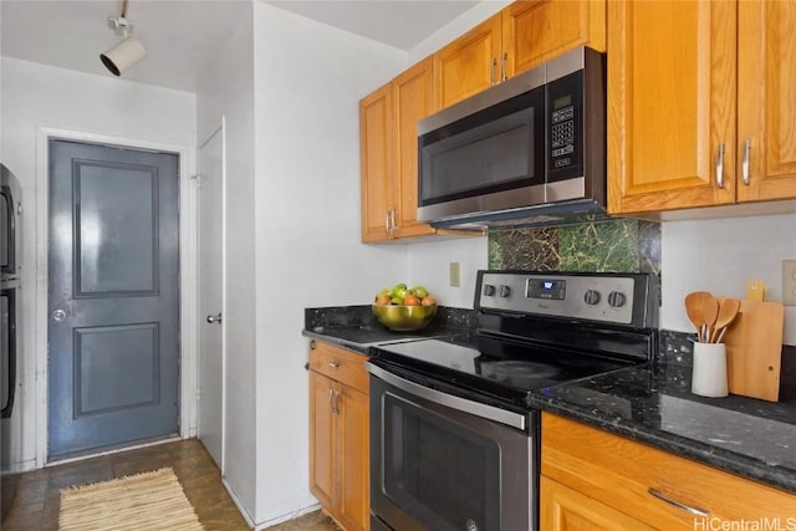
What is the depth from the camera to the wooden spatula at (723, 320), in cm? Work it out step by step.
Opposite edges: (729, 297), (720, 343)
Physical size across the view: about 12.0 cm
Apparent size = sqrt((729 - 720)^2 + (343 - 297)^2) = 47 px
Focal length: about 450 px
Depth = focal length * physical size / apparent size = 450 * 12.0 / 47 = 114.9 cm
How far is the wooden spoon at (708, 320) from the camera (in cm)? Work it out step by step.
Opposite edges: (708, 292), (707, 343)
Physical size across the view: about 13.2 cm
Apparent size = sqrt((708 - 707)^2 + (343 - 292)^2) = 51 px
Depth = focal length * physical size / apparent size = 450 * 13.2 / 51 = 116.5 cm
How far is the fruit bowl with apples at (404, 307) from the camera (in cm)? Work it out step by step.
Opposite edges: (371, 306), (437, 306)
Physical size across the view: about 32.4 cm
Apparent size = 437 - 371 = 66 px
Depth = focal length * physical size / apparent size = 450 * 32.4 / 66 = 220.9 cm
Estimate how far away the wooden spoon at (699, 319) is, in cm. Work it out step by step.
Opposite edges: (691, 292), (707, 341)
Physical size across the view: about 13.9 cm
Apparent size = sqrt((707 - 691)^2 + (341 - 292)^2) = 52 px
Depth = focal length * physical size / apparent size = 450 * 13.9 / 52 = 120.3 cm
